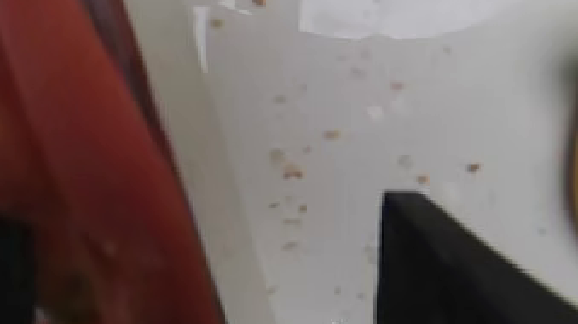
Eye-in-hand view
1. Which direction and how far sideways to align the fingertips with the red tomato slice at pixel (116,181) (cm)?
left: 1 cm
